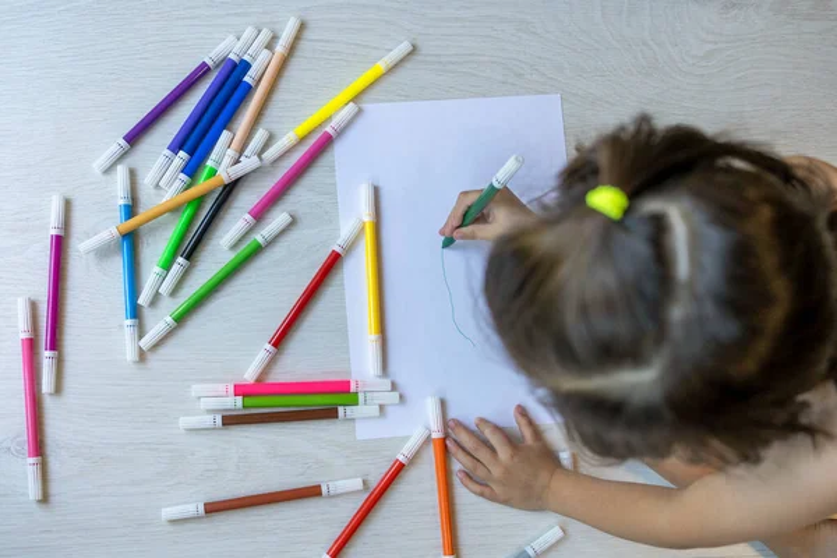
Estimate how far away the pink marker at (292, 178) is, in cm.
57.5
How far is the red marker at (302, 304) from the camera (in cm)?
56.2
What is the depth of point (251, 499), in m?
0.535
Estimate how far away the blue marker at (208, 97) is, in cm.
57.4
